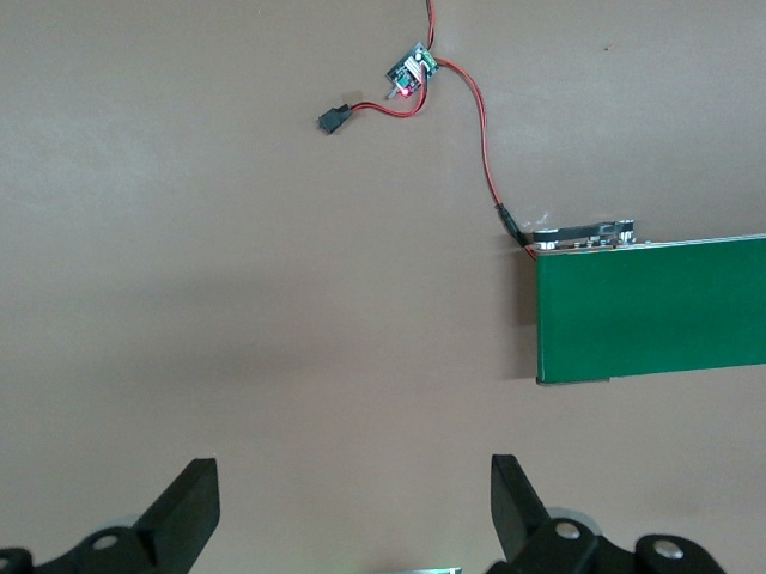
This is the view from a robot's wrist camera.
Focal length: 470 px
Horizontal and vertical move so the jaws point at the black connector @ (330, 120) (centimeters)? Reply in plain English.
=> The offset is 5.3 cm to the left and 22.4 cm up.
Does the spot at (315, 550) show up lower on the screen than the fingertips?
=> Yes.
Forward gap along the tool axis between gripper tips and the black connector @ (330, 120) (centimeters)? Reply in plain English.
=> I'd say 37.8 cm.
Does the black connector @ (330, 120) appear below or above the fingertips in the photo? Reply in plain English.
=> In the photo, the black connector @ (330, 120) is above the fingertips.
